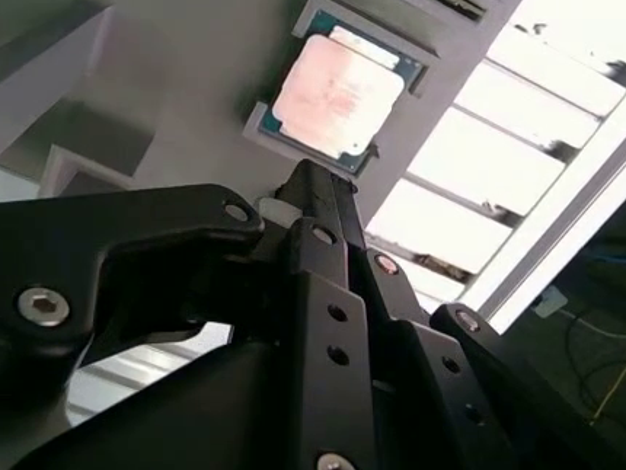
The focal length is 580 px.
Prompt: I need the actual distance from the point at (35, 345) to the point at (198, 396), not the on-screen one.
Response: 2.2cm

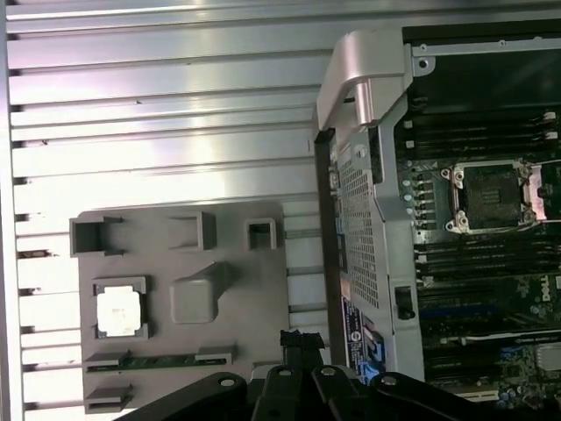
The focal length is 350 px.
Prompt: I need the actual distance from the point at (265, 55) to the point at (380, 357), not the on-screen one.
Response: 32.0cm

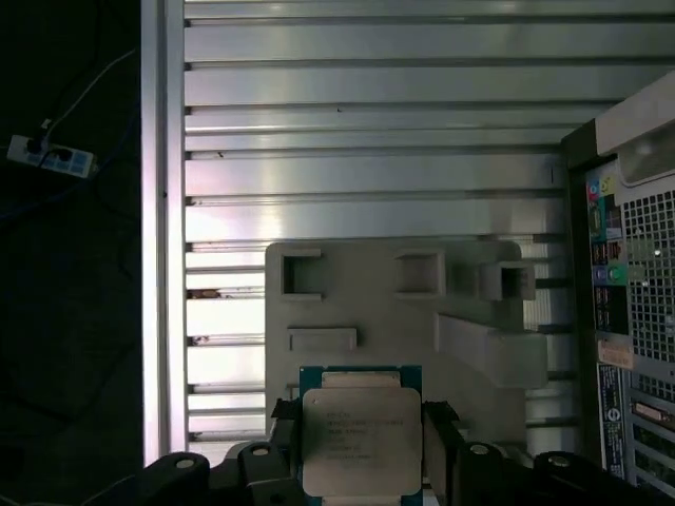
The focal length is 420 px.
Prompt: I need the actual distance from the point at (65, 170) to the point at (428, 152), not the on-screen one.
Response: 115.5cm

